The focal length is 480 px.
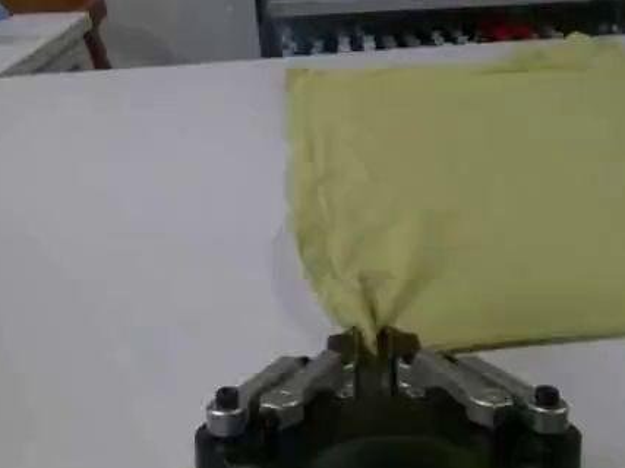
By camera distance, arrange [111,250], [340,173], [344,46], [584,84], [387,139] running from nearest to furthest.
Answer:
[111,250]
[340,173]
[387,139]
[584,84]
[344,46]

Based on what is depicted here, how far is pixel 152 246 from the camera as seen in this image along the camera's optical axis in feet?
1.019

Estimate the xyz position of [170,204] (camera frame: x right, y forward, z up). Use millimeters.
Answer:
(-100, 350, 21)

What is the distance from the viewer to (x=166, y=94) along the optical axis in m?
0.530

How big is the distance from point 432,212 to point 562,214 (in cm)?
8.5

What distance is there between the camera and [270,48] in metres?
1.216

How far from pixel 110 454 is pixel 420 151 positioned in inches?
11.66

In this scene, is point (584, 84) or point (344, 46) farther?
point (344, 46)

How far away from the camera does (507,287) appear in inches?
9.96

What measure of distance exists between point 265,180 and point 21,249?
0.544ft

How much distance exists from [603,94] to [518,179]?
0.211m

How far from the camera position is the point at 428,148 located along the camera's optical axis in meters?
0.391

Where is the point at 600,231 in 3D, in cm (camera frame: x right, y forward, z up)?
(17.9, 28.8, 0.1)

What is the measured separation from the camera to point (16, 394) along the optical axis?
227 mm

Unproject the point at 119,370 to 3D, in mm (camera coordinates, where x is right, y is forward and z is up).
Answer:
(-90, 233, -64)

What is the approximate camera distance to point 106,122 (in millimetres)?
479

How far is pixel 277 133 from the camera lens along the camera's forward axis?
435 mm

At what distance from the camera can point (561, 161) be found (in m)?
0.360

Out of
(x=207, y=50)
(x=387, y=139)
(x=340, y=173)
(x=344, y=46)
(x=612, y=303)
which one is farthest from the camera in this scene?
(x=207, y=50)

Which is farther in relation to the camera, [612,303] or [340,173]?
[340,173]

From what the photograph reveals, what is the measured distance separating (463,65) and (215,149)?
0.321 m

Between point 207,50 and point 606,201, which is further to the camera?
point 207,50

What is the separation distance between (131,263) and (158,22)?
1.734 meters
